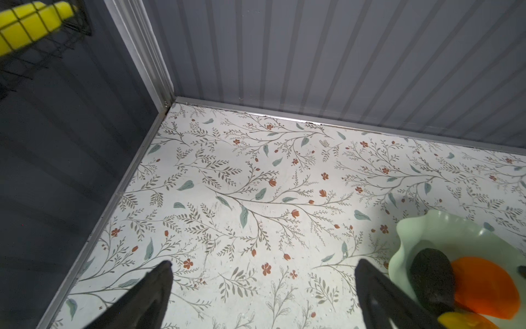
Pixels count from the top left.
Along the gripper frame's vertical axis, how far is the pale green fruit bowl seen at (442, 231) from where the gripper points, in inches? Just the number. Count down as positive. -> 5.9
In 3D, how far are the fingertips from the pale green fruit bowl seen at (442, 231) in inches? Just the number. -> 15.1
